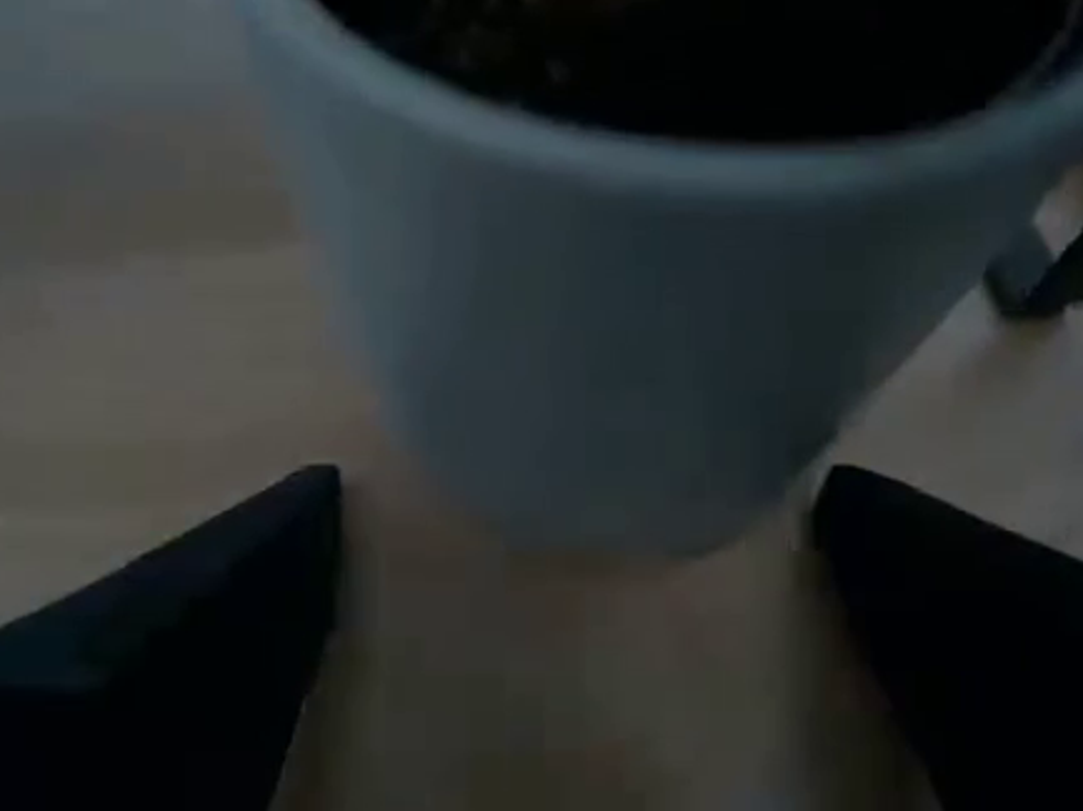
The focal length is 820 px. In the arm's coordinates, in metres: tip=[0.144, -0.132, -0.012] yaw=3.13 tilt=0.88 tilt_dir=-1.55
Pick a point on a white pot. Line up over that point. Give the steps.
White pot: pixel (636, 301)
Spot straight below the gripper: (588, 500)
Gap right in the image: about 0.000 m
Gap up in the image: about -0.007 m (measured parallel to the ground, though from here the point appears above the landing spot)
Image right, in the arm's axes = (cos(yaw), sin(yaw)) = (cos(3.13), sin(3.13)) = (-1.000, 0.012)
Image up, in the arm's axes = (-sin(yaw), cos(yaw)) = (-0.012, -1.000)
Move = gap right * image right + gap up * image up = 0.000 * (-1.000, 0.012) + (-0.007) * (-0.012, -1.000) = (0.000, 0.007) m
New position = tip + move = (0.144, -0.132) + (0.000, 0.007) = (0.144, -0.125) m
Length of the move = sqrt(0.000^2 + 0.007^2) = 0.007 m
Lined up before the move (within 0.02 m)? 0.007 < 0.02, so yes
